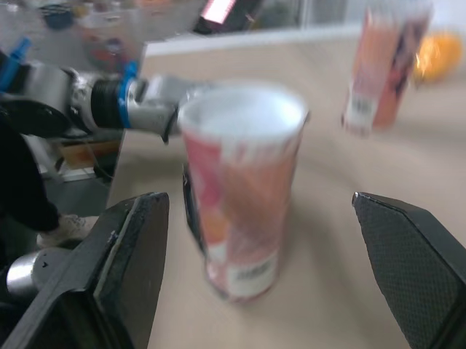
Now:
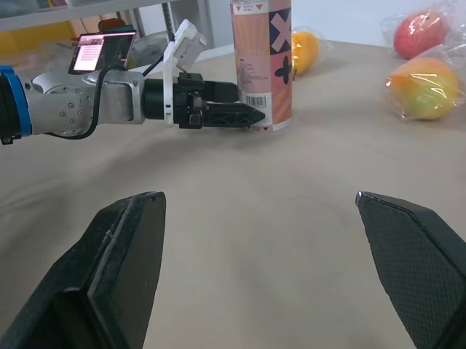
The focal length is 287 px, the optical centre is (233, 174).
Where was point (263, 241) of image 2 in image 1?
[324, 243]
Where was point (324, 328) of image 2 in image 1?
[348, 327]
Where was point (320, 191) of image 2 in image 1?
hidden
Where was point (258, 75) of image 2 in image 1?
[371, 88]
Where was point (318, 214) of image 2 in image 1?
hidden
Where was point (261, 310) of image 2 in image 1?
[305, 295]
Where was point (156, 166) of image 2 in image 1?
hidden
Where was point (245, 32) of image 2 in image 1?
[372, 45]
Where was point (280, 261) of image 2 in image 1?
[333, 265]
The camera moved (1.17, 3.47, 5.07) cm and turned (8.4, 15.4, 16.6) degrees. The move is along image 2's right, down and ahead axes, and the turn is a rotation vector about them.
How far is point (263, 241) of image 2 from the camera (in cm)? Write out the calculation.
In image 1: (324, 243)
Lens distortion: small
Without the rotation = (324, 243) rotated by (-8.4, -15.4, -16.6) degrees = (268, 266)
Disparity in y = 266 - 241 = 25 px
Pixels from centre = 266 - 174 = 92 px
Depth = (focal length × move down - pixels from centre × move ahead) / disparity = (287 × 3.47 - 92 × 5.07) / 25 = (995.89 - 466.44) / 25 = 529.45 / 25 = 21.2 cm
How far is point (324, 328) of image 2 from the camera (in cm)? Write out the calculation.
In image 1: (348, 327)
Lens distortion: small
Without the rotation = (348, 327) rotated by (-8.4, -15.4, -16.6) degrees = (315, 339)
Disparity in y = 339 - 328 = 11 px
Pixels from centre = 339 - 174 = 165 px
Depth = (focal length × move down - pixels from centre × move ahead) / disparity = (287 × 3.47 - 165 × 5.07) / 11 = (995.89 - 836.55) / 11 = 159.34 / 11 = 14.5 cm
